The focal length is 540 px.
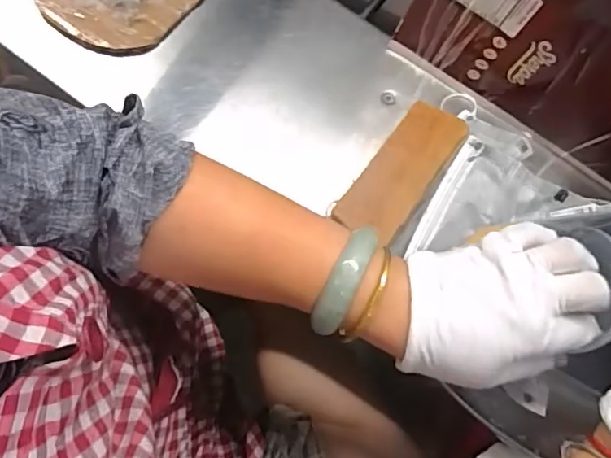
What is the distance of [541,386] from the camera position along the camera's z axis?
1.344 ft

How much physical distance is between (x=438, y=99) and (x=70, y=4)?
0.360 m

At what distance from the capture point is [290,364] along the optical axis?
0.593 metres

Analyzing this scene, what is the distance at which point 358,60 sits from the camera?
51.3 centimetres

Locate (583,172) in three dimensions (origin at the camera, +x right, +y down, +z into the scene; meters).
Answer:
(0.257, -0.054, 0.511)

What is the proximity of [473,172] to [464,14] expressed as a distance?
0.131m

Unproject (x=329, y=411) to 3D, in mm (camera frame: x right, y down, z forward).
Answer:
(23, 182, 556)

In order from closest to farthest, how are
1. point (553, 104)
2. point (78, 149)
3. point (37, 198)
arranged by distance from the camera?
point (37, 198) < point (78, 149) < point (553, 104)

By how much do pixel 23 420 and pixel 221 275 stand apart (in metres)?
0.125

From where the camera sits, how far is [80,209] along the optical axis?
29.3 centimetres

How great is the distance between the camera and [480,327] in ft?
0.991

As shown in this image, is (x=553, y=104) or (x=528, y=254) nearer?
(x=528, y=254)

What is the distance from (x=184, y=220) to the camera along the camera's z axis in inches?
12.21

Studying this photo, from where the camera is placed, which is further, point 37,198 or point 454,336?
point 454,336

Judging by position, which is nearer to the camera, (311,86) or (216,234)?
(216,234)

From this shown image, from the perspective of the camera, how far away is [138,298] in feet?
1.516

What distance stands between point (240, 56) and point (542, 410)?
0.386m

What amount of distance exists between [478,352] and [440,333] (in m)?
0.022

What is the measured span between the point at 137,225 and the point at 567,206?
0.330 m

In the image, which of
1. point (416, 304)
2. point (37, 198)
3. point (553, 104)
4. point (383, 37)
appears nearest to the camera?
point (37, 198)

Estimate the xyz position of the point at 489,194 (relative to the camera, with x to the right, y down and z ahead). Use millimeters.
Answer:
(142, -28, 424)

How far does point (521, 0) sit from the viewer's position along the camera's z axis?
1.299 ft

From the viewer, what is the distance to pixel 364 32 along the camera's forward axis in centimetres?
52.5
